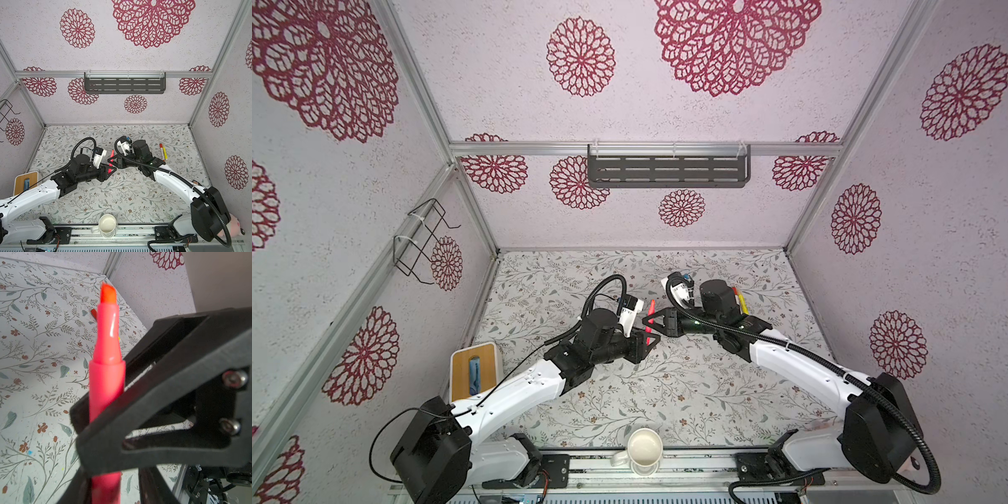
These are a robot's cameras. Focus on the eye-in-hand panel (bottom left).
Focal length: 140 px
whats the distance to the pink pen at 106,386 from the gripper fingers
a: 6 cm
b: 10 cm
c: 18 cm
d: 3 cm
a
